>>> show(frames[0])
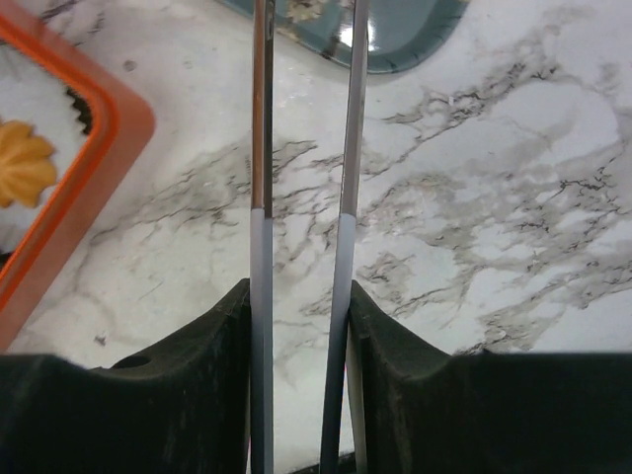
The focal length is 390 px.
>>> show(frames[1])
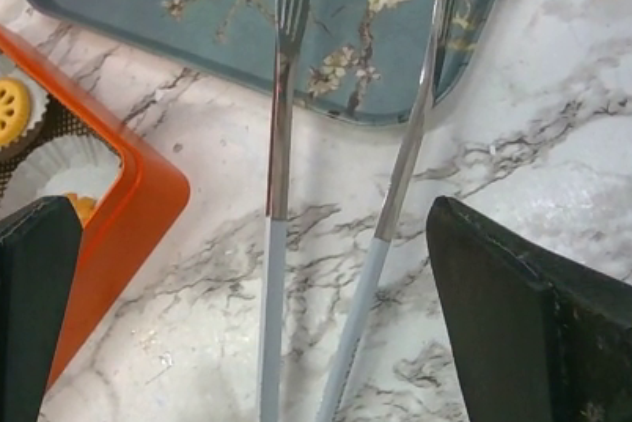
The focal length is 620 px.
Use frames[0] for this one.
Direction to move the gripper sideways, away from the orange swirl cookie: right.
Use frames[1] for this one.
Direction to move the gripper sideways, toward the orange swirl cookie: left.
